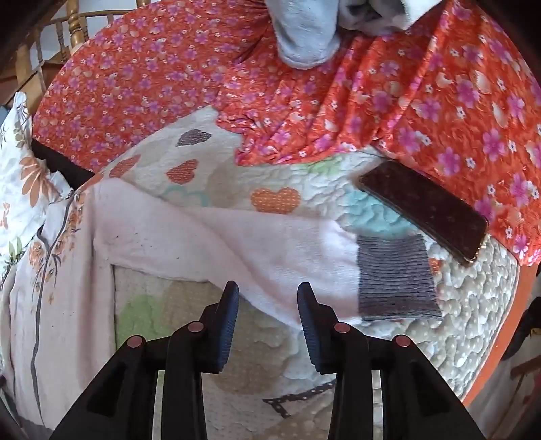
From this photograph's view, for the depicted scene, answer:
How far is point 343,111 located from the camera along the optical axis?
25.5 cm

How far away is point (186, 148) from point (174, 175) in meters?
0.081

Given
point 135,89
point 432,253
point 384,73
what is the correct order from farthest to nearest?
1. point 135,89
2. point 384,73
3. point 432,253

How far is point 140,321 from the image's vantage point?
0.535 ft

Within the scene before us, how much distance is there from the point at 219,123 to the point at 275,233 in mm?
321

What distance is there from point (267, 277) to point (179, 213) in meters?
0.121

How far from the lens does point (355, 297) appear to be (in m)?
0.143

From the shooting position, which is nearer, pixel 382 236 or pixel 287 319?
pixel 287 319

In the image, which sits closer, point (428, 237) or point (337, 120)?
point (428, 237)

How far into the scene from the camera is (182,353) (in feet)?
0.198

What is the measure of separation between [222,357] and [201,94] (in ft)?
1.944

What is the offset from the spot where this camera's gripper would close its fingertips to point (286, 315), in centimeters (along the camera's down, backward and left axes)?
(2.4, -1.5, -1.3)

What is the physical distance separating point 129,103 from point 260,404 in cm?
61.9

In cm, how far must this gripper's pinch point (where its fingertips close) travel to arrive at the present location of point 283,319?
3.3

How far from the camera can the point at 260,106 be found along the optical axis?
0.347 meters

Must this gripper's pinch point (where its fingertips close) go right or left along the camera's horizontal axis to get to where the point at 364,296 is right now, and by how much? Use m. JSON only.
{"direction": "right", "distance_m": 0.073}

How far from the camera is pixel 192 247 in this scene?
0.195 m

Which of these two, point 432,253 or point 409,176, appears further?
point 409,176

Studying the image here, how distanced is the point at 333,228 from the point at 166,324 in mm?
177

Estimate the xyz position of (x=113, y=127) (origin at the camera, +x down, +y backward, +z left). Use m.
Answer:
(-0.275, -0.378, 0.400)

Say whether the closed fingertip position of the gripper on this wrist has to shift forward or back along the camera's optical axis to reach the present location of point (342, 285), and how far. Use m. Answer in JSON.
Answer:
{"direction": "forward", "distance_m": 0.023}

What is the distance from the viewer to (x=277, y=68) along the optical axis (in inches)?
13.82

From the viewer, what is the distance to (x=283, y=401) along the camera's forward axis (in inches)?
4.32

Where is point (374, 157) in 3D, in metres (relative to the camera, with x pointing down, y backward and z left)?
(-0.108, -0.253, -0.153)

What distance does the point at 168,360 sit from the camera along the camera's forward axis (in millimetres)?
56

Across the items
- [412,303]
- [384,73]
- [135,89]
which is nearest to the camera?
[412,303]

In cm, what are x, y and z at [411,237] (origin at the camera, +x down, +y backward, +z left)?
(0.4, -16.1, -13.5)
